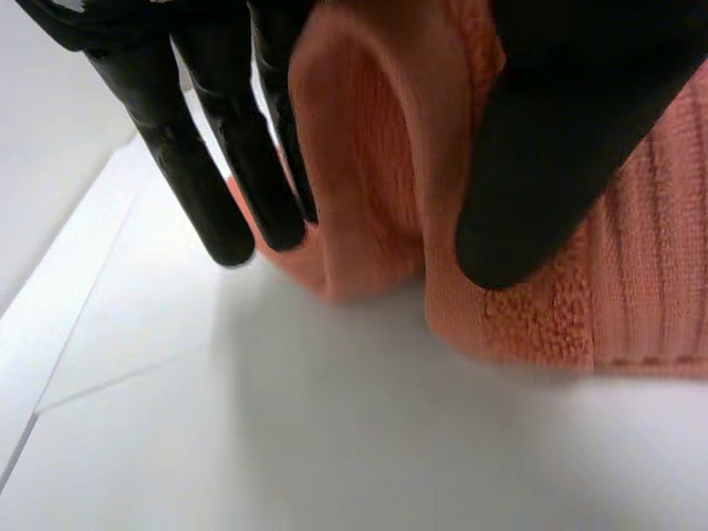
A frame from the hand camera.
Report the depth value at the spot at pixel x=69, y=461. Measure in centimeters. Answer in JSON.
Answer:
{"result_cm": 15.9}
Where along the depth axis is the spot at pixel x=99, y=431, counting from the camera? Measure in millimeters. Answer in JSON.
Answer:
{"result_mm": 165}
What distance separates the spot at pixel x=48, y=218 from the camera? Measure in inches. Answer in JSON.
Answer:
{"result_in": 13.6}
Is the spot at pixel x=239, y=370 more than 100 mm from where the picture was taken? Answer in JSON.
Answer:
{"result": true}
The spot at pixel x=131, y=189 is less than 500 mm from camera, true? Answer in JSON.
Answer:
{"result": true}
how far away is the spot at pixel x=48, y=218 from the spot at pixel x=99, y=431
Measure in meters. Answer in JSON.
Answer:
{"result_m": 0.257}
